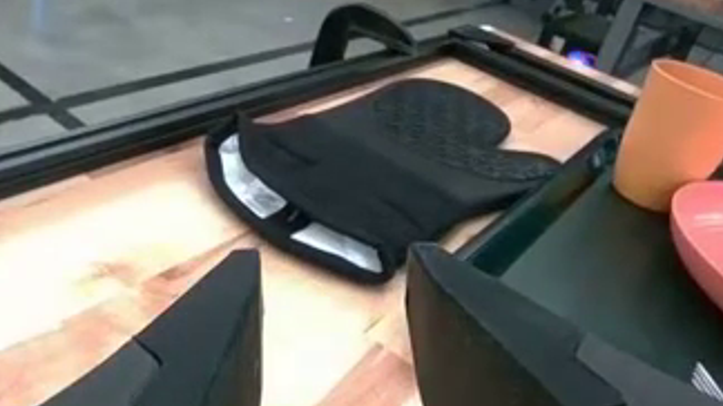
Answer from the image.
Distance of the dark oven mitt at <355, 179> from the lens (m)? 0.453
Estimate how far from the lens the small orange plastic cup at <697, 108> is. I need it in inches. 20.4
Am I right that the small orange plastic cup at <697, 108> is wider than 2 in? yep
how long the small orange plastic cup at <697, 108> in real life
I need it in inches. 4.8
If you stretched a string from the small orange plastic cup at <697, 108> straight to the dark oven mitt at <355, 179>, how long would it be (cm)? 26.8
